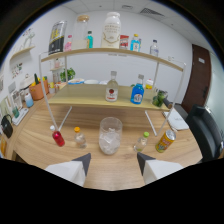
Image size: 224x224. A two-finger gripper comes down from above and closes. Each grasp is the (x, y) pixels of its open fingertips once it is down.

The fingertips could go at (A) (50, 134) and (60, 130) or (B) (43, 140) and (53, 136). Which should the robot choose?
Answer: A

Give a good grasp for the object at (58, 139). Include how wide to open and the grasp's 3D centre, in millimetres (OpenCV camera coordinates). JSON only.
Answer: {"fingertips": [[50, 135], [60, 131]], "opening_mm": 47, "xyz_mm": [-207, 76, 265]}

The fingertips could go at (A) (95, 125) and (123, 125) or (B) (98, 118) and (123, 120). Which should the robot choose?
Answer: A

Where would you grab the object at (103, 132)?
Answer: [[96, 129], [124, 132]]

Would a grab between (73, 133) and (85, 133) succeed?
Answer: Yes

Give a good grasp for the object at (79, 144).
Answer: [[71, 133], [86, 138]]

